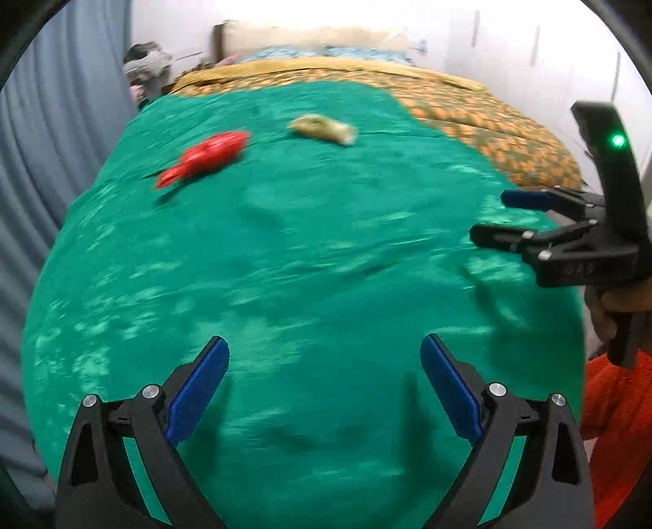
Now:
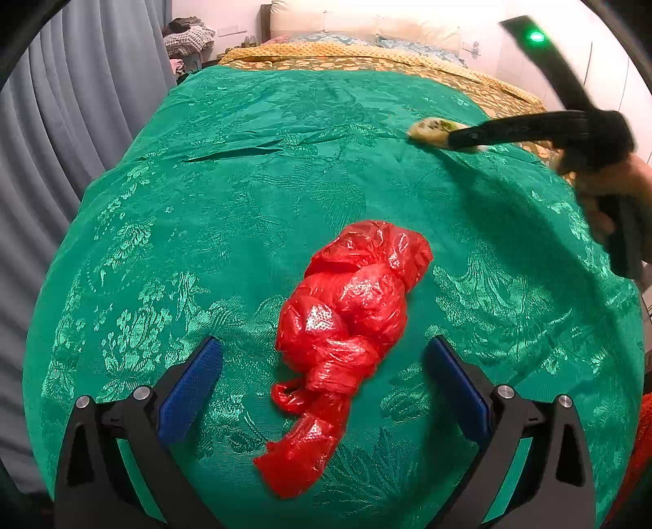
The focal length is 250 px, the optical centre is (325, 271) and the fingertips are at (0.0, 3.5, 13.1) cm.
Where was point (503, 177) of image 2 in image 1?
[384, 153]
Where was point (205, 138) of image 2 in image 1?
[155, 160]
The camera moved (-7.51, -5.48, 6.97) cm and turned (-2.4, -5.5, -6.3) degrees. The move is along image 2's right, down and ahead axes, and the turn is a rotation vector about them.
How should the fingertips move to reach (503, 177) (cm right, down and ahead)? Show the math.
In image 1: (384, 153)
Lens distortion: too large to triangulate
Depth ≈ 21.7 cm
Right of the camera ≈ 20.4 cm
Down from the camera ≈ -10.8 cm
From the fingertips = (right, down, depth) − fingertips = (20.4, -10.8, 21.7) − (0.0, 3.5, 13.1) = (20.4, -14.3, 8.6) cm
Between the fingers? no
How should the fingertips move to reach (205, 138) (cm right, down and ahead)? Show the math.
In image 1: (155, 160)
Lens distortion: too large to triangulate
Depth ≈ 23.8 cm
Right of the camera ≈ -14.0 cm
Down from the camera ≈ -15.6 cm
From the fingertips = (right, down, depth) − fingertips = (-14.0, -15.6, 23.8) − (0.0, 3.5, 13.1) = (-14.0, -19.1, 10.7) cm
Between the fingers? no
